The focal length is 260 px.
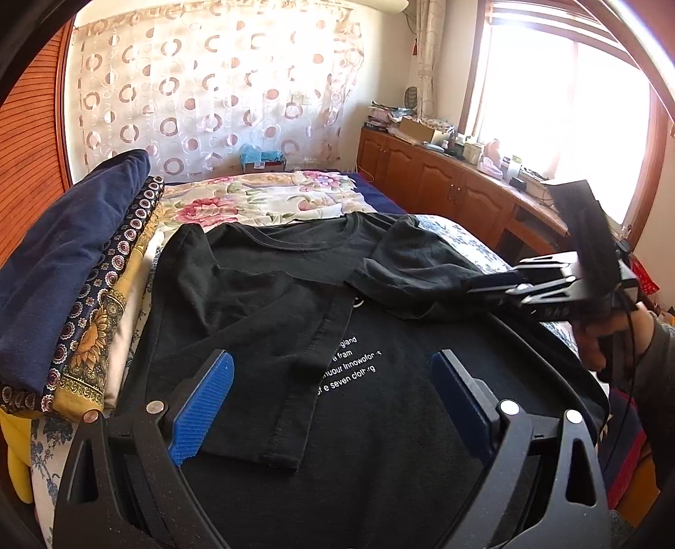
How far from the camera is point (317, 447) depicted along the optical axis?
152 mm

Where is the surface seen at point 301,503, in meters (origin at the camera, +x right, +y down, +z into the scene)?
(-0.019, 0.135, 0.120)

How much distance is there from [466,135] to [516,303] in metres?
1.994

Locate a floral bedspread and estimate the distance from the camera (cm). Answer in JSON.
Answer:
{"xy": [261, 203], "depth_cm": 105.5}

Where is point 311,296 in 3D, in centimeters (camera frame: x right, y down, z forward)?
(-1.9, 1.2, 26.3)

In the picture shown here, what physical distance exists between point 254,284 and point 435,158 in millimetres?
1643

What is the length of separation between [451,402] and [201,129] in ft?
6.967

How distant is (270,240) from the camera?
33.2cm

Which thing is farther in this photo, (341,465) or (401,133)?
(401,133)

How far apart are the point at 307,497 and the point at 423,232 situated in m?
0.356

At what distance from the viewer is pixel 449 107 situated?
1602mm

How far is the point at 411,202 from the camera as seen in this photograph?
1.770m

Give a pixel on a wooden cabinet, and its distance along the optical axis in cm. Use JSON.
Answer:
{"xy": [458, 196], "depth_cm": 139.1}

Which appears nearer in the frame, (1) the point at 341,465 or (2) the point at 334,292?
(1) the point at 341,465

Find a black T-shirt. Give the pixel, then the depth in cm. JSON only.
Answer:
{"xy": [379, 414], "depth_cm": 17.6}

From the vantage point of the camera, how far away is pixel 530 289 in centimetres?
16.8

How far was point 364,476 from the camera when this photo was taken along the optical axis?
13.8 centimetres

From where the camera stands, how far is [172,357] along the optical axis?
0.178 m

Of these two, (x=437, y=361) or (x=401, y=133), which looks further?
(x=401, y=133)

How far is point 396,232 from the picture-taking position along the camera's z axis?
375 millimetres
